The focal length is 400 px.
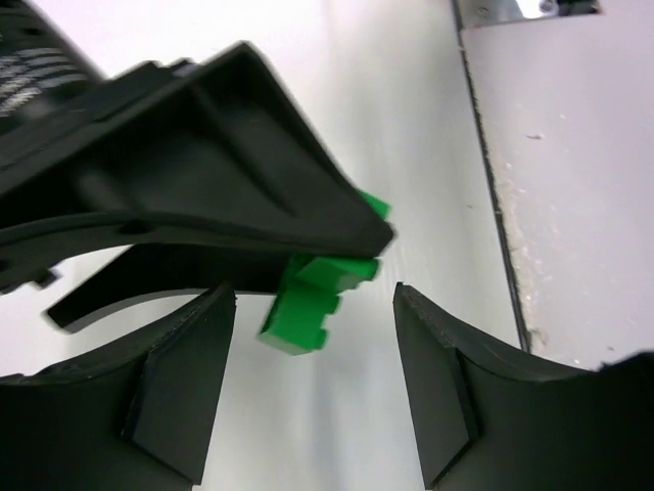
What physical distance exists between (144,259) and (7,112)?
0.075 m

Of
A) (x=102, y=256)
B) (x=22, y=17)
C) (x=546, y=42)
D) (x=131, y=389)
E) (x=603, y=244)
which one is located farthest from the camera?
(x=546, y=42)

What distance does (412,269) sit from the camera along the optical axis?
0.320 m

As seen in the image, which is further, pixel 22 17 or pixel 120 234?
pixel 22 17

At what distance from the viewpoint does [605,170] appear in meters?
0.328

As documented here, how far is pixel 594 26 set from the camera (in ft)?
1.205

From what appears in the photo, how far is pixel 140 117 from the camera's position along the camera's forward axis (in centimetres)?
10.9

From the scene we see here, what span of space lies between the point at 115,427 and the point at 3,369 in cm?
34.6

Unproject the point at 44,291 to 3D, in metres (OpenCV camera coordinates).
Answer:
(-0.243, 0.038, 0.336)

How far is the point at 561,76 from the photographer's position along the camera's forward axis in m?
0.355

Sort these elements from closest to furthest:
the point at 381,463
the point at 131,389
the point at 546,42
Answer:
the point at 131,389, the point at 381,463, the point at 546,42

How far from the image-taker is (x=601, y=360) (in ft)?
0.944

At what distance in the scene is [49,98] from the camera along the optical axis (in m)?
0.126

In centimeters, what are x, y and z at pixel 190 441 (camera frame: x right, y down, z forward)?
(-3.7, 5.2, 10.5)

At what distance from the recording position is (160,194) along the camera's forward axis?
0.379ft

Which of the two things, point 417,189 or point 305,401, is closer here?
point 305,401

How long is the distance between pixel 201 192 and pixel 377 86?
11.55 inches

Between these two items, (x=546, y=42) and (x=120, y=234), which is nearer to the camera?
(x=120, y=234)

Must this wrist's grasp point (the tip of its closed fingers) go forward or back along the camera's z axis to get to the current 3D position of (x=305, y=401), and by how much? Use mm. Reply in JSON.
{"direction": "forward", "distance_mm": 149}

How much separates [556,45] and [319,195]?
35.5cm

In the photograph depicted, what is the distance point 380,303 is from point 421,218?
7.9 cm

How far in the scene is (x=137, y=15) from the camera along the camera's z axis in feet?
1.354

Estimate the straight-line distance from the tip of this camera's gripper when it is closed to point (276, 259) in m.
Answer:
0.050

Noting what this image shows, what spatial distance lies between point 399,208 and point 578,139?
0.164 m

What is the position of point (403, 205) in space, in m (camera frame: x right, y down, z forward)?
(0.060, -0.034, 0.336)

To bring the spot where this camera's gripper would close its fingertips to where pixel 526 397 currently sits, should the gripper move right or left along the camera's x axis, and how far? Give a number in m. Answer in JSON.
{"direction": "right", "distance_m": 0.032}

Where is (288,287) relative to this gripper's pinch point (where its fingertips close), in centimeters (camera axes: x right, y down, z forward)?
(-1.0, -0.2, 1.1)
